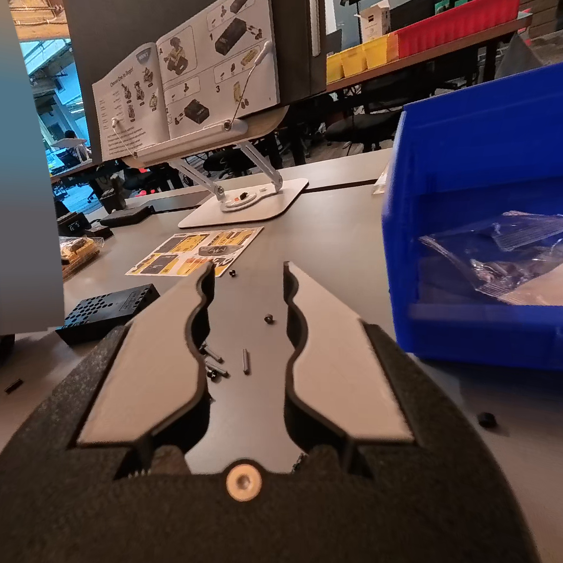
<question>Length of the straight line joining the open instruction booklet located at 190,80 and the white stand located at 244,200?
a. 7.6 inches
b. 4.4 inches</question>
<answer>a.</answer>
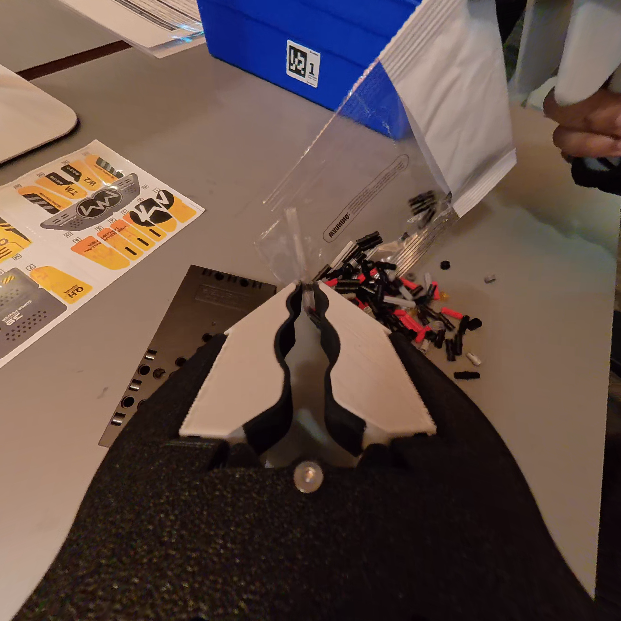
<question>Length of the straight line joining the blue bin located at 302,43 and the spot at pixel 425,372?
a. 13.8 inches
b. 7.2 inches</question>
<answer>a.</answer>
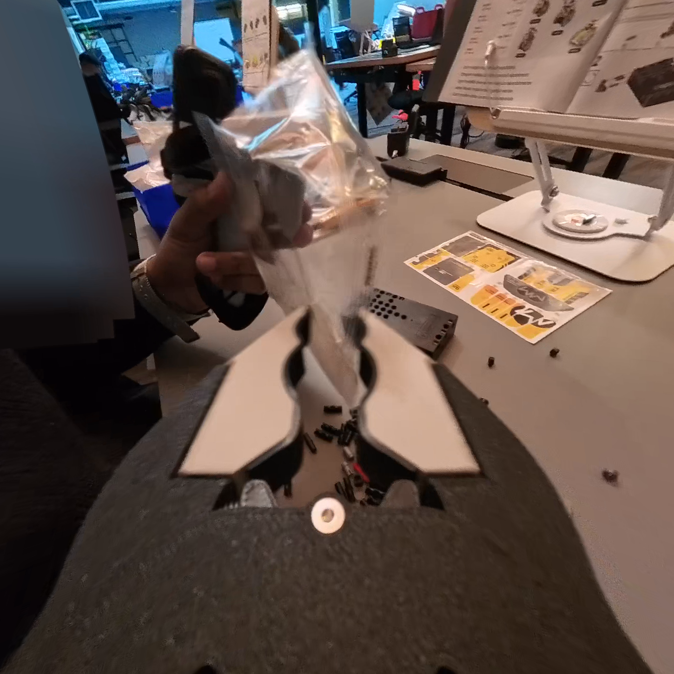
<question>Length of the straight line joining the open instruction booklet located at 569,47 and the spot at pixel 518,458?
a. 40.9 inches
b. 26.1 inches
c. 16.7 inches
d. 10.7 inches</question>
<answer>c.</answer>
